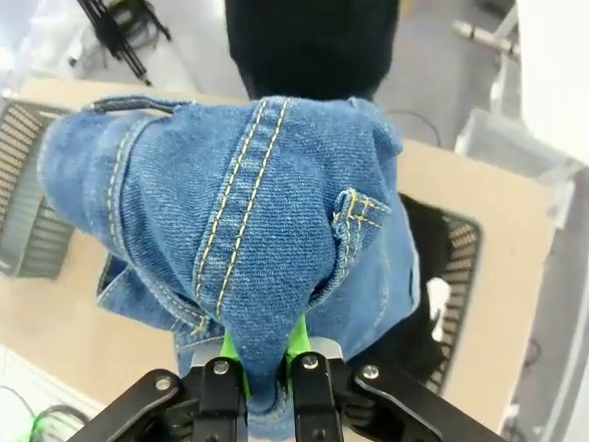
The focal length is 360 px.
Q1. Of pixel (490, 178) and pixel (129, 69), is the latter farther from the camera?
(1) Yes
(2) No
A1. (1) Yes

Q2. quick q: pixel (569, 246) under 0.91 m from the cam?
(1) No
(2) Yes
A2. (1) No

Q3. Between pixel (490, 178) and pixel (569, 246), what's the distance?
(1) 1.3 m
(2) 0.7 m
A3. (1) 1.3 m

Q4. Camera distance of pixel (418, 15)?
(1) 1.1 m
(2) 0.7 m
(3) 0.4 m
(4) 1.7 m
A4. (4) 1.7 m

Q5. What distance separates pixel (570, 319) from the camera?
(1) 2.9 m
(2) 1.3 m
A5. (2) 1.3 m

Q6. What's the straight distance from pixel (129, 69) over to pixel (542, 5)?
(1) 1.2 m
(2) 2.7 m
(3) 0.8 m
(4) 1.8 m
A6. (4) 1.8 m

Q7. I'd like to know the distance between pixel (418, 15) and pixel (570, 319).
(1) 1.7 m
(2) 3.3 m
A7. (1) 1.7 m

